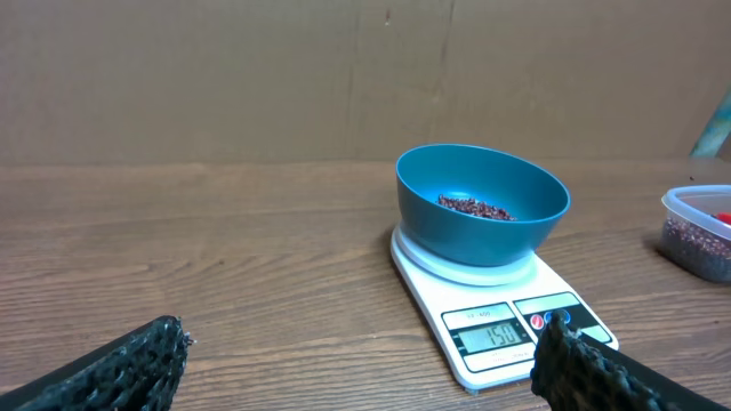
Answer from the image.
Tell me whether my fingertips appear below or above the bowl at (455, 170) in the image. below
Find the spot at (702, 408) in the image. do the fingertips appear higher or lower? higher
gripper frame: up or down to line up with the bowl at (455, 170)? down
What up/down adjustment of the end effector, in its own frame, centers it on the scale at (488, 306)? 150 mm down
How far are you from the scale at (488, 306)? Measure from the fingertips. 260 mm
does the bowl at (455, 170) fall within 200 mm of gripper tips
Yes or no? no
